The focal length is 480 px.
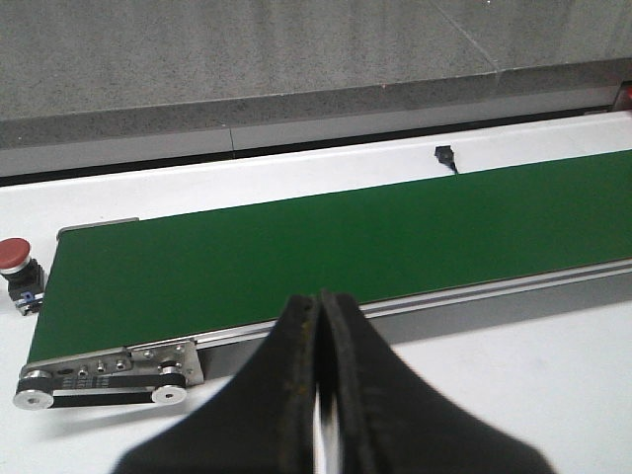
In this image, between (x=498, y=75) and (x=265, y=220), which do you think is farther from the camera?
(x=498, y=75)

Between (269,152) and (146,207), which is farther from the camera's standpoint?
(269,152)

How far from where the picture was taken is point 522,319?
0.478 m

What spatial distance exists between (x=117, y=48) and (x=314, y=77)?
0.313 m

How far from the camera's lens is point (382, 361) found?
0.085 metres

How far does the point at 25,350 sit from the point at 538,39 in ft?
2.534

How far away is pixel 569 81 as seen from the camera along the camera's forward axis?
2.275 ft

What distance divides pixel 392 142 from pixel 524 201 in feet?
0.819

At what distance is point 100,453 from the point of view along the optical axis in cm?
39.3

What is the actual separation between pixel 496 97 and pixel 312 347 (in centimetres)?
67.8

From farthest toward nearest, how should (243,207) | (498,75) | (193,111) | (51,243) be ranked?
(498,75) → (193,111) → (51,243) → (243,207)

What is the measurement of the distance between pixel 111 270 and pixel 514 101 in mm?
580

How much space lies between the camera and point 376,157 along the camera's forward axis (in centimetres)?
68.0

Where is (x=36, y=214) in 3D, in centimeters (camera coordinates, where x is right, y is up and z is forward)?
(-34.8, 0.0, 60.5)

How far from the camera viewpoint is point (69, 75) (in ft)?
2.195

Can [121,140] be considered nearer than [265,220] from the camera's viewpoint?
No

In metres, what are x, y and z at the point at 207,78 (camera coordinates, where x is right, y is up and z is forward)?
(-0.147, 0.185, 0.657)

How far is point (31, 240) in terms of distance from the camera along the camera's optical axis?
573mm

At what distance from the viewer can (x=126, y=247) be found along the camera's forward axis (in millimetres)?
468

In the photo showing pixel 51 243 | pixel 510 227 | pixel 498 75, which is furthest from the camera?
pixel 498 75

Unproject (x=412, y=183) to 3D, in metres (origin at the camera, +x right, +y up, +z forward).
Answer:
(0.104, 0.035, 0.526)

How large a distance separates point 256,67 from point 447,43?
0.942ft

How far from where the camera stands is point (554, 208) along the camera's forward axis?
0.489m
